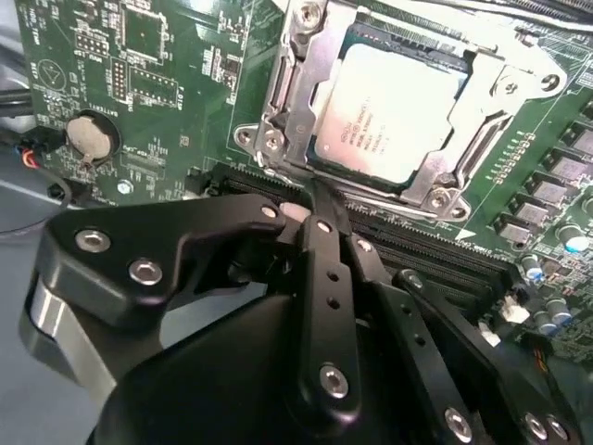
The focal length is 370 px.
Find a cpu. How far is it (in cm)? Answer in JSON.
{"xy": [393, 115], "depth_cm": 12.9}
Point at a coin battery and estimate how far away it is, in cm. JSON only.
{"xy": [92, 138], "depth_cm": 16.0}
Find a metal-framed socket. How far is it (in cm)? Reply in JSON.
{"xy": [286, 102], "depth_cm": 13.5}
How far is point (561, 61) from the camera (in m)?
0.117
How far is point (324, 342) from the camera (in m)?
0.072
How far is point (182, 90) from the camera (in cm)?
14.6
